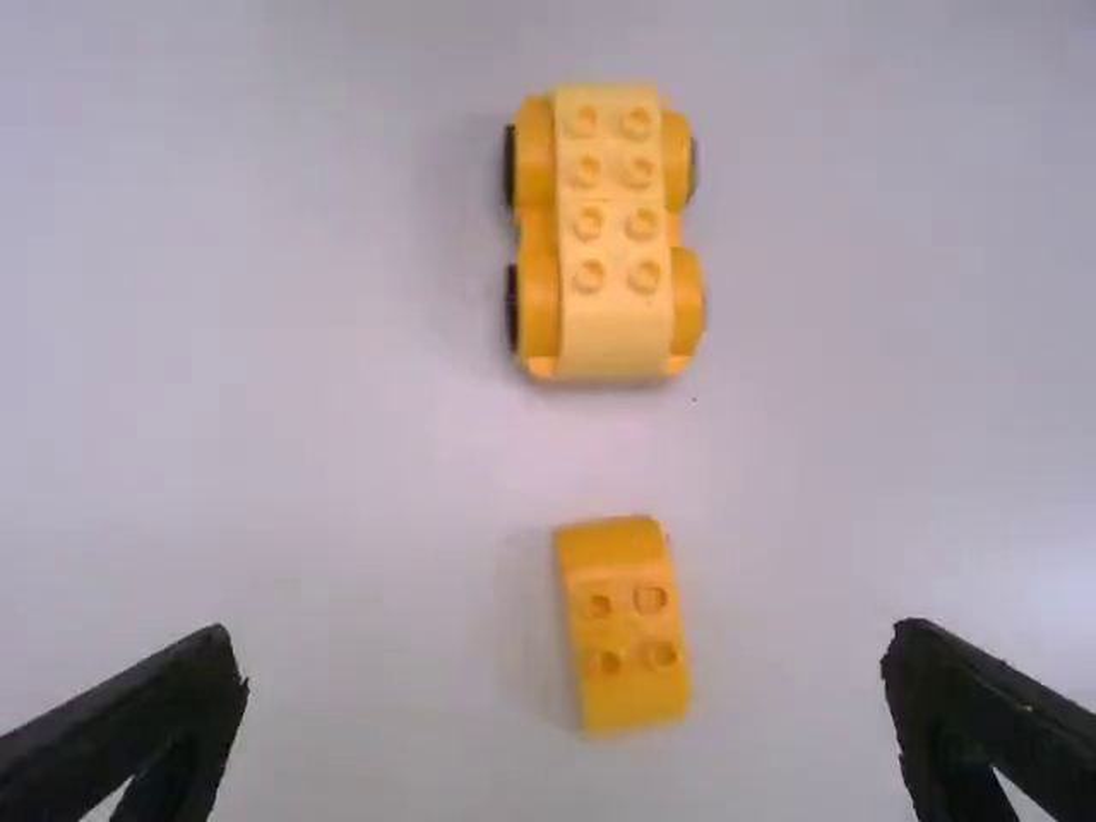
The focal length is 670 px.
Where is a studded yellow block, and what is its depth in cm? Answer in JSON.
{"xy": [613, 560], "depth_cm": 19.4}
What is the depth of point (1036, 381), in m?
0.241
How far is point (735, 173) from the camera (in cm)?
24.1
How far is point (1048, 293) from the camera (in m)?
0.247
